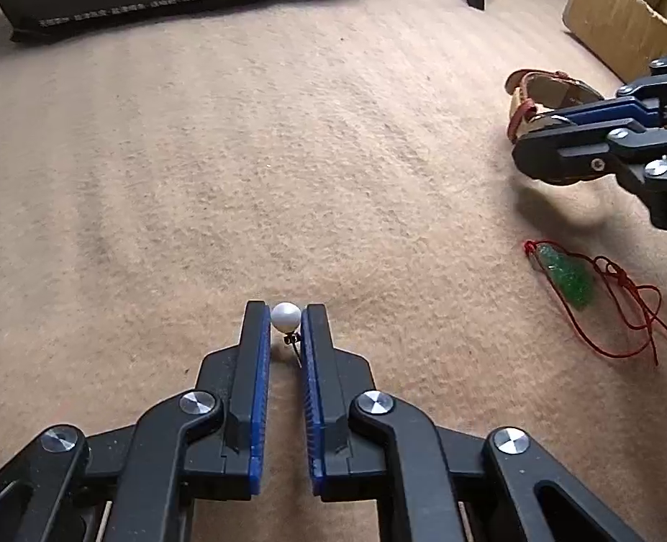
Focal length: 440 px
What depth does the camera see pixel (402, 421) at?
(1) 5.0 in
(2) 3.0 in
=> 2
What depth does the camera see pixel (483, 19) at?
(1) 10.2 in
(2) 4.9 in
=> 1
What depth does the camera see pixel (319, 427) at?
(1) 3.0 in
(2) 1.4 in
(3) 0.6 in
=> 1
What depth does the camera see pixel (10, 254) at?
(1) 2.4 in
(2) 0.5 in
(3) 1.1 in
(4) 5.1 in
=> 4
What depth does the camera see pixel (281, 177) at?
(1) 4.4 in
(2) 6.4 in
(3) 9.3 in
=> 2
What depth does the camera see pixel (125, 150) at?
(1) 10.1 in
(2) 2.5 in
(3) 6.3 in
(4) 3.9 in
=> 3
